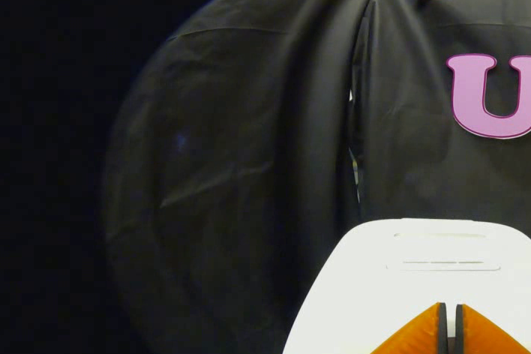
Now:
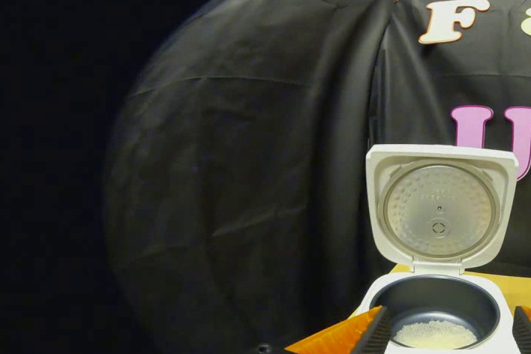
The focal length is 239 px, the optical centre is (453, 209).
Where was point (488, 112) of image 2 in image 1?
[491, 60]
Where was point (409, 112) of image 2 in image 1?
[399, 61]
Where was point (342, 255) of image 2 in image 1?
[318, 225]
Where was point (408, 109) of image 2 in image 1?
[397, 57]
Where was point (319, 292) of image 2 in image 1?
[294, 270]
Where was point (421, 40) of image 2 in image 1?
out of view
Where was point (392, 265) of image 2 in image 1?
hidden
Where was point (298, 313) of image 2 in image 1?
[270, 298]
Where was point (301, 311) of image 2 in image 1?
[273, 295]
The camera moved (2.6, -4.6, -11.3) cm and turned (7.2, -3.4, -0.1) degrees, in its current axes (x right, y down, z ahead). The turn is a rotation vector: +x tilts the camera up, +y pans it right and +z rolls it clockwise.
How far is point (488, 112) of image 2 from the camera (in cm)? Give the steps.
In image 1: (491, 60)
Lens distortion: too large to triangulate
Estimated depth ≈ 68.5 cm
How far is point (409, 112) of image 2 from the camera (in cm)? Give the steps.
In image 1: (399, 61)
Lens distortion: too large to triangulate
Estimated depth ≈ 72.3 cm
